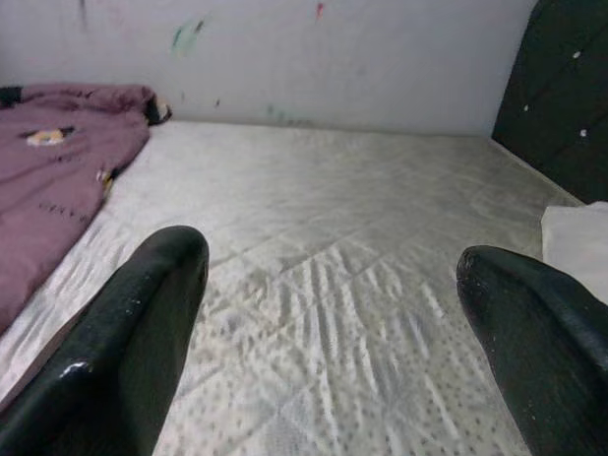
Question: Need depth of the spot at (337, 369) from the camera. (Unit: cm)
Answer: 53.8 centimeters from the camera.

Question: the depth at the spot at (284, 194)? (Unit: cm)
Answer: It's 95.8 centimeters away.

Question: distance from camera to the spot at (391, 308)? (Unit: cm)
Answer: About 64.8 centimeters from the camera.

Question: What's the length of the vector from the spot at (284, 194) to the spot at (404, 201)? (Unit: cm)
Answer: Straight line: 29.6 centimeters.

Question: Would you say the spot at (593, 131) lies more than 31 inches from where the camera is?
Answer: yes

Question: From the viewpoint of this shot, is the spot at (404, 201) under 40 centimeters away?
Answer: no

